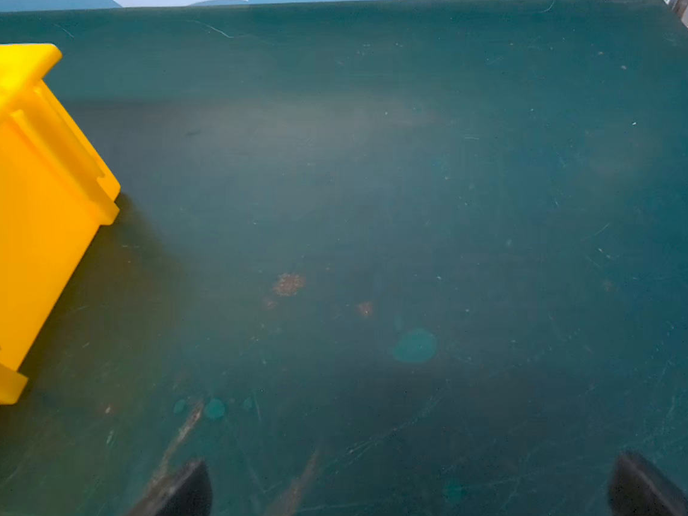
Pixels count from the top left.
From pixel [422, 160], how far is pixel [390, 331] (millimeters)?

110 millimeters

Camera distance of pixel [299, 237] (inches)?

8.7 inches

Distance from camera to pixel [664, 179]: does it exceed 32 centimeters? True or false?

false

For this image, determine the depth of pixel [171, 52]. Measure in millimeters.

348 millimeters

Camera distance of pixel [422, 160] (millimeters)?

245 millimeters

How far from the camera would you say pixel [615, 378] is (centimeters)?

15.8 centimeters

